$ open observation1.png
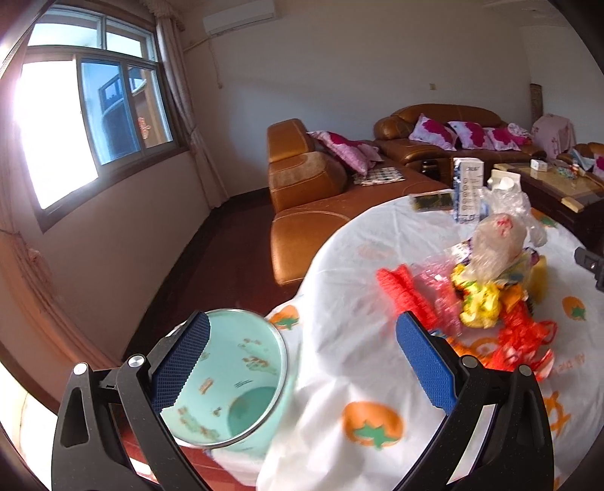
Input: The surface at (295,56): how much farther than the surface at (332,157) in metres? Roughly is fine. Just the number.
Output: 0.5
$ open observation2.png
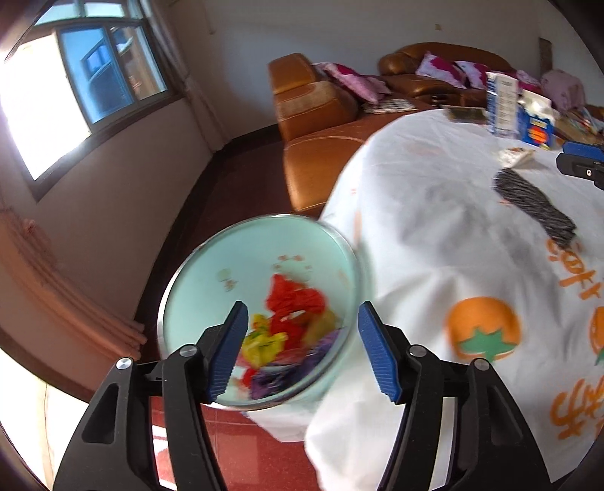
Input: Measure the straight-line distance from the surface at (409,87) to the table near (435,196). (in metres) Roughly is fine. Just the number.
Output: 1.9
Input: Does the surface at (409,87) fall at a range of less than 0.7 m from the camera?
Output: no
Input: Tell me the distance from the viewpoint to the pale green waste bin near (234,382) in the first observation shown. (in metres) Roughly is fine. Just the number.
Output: 0.4
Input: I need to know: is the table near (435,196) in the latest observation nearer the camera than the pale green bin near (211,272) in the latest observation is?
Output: yes
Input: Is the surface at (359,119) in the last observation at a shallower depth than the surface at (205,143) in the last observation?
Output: yes
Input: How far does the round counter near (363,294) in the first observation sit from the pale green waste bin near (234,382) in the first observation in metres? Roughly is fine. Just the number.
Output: 0.3
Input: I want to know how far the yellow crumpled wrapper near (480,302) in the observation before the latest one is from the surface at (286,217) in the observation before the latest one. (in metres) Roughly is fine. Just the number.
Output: 1.0
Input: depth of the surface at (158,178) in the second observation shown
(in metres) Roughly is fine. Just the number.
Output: 1.3
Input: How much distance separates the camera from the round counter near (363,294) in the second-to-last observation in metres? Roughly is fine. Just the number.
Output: 0.3
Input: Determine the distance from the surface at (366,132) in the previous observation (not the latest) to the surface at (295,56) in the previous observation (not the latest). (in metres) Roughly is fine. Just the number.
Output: 1.3
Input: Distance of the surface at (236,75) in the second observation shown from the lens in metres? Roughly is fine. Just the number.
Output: 1.9
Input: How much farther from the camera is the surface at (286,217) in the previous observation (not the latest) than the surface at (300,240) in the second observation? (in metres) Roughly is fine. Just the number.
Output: 0.8
